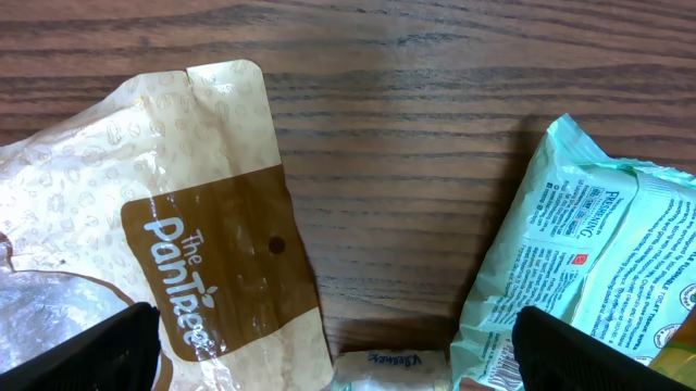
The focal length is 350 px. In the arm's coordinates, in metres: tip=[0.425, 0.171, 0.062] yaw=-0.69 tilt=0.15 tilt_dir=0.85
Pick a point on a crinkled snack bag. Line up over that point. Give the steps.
Crinkled snack bag: pixel (146, 207)
Where the gripper would land: (344, 231)
Gap right in the image ≈ -0.073 m
Gap up in the image ≈ 0.019 m
Image right, in the arm's axes = (cos(yaw), sin(yaw)) = (cos(-0.69), sin(-0.69)) = (0.771, -0.637)
Image up, in the arm's axes = (-sin(yaw), cos(yaw)) = (0.637, 0.771)
Move = gap right · image right + gap up · image up = -0.073 · (0.771, -0.637) + 0.019 · (0.637, 0.771) = (-0.044, 0.061) m
New position = tip + move = (0.425, 0.171) + (-0.044, 0.061) = (0.381, 0.232) m
Length of the move = √((-0.044)² + 0.061²) = 0.075 m
Lined up before the move (within 0.02 m)? 0.075 ≥ 0.02, so no
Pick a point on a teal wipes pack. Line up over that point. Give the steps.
Teal wipes pack: pixel (591, 256)
Where the gripper would land: (344, 231)
Gap right in the image ≈ 0.091 m
Gap up in the image ≈ 0.003 m
Image right, in the arm's axes = (cos(yaw), sin(yaw)) = (cos(-0.69), sin(-0.69)) = (0.771, -0.637)
Image up, in the arm's axes = (-sin(yaw), cos(yaw)) = (0.637, 0.771)
Move = gap right · image right + gap up · image up = 0.091 · (0.771, -0.637) + 0.003 · (0.637, 0.771) = (0.072, -0.056) m
New position = tip + move = (0.425, 0.171) + (0.072, -0.056) = (0.497, 0.115) m
Length of the move = √(0.072² + (-0.056)²) = 0.091 m
Lined up before the move (within 0.02 m)? 0.091 ≥ 0.02, so no
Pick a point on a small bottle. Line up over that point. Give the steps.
Small bottle: pixel (672, 363)
Where the gripper would land: (344, 231)
Gap right in the image ≈ 0.132 m
Gap up in the image ≈ -0.043 m
Image right, in the arm's axes = (cos(yaw), sin(yaw)) = (cos(-0.69), sin(-0.69)) = (0.771, -0.637)
Image up, in the arm's axes = (-sin(yaw), cos(yaw)) = (0.637, 0.771)
Move = gap right · image right + gap up · image up = 0.132 · (0.771, -0.637) + (-0.043) · (0.637, 0.771) = (0.074, -0.117) m
New position = tip + move = (0.425, 0.171) + (0.074, -0.117) = (0.499, 0.054) m
Length of the move = √(0.074² + (-0.117)²) = 0.138 m
Lined up before the move (within 0.02 m)? 0.138 ≥ 0.02, so no
